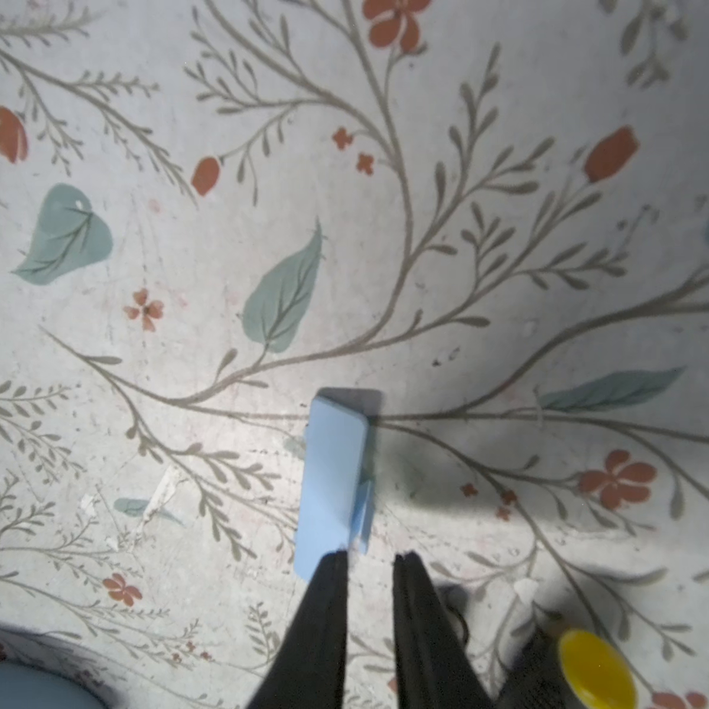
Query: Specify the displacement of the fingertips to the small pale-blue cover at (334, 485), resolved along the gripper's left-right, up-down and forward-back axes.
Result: left 1.2cm, up 0.7cm and forward 2.0cm
